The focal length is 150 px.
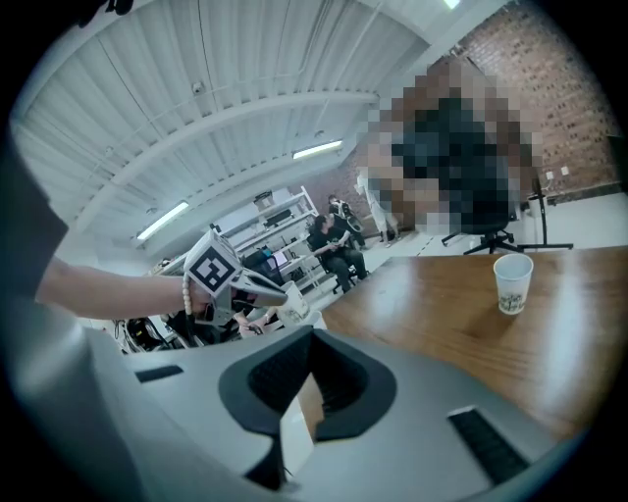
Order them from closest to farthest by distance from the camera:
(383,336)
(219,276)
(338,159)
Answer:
(219,276) < (383,336) < (338,159)

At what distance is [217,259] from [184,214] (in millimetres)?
3674

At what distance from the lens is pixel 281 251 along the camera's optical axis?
102.49 inches

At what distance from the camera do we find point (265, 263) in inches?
76.04

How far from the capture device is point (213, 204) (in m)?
2.818

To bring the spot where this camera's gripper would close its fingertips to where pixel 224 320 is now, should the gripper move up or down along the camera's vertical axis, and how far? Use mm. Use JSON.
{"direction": "down", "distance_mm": 78}

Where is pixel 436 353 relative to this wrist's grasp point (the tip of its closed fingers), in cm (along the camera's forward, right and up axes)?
(7.4, 22.0, -12.8)

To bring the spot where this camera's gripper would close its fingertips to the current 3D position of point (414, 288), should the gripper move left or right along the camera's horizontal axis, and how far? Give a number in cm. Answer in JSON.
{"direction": "right", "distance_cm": 30.2}

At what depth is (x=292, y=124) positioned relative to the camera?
6.961ft

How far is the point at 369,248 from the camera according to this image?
11.437 feet

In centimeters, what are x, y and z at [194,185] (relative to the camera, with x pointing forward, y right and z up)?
(222.0, -222.0, 119.3)

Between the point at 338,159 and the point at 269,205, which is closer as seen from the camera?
the point at 269,205

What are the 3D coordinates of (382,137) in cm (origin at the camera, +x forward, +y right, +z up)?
(244.0, 140.3, 227.6)

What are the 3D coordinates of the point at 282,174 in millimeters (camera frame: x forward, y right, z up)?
(3236, -732, 1776)

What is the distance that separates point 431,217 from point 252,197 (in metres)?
3.632

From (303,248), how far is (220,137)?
9.750 ft

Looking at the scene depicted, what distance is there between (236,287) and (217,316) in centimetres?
7.2

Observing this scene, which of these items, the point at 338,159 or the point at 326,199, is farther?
the point at 326,199

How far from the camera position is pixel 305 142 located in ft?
9.419

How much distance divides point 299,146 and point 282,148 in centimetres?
46.5

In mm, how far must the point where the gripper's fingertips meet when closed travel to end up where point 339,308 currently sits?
442

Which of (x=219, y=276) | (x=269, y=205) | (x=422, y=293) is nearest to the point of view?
(x=219, y=276)

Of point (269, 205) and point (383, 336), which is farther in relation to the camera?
point (269, 205)

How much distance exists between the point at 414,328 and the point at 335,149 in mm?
4406

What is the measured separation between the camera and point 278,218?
337.0cm

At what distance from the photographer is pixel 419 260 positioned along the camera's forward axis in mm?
488

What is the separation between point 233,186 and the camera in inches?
108.57
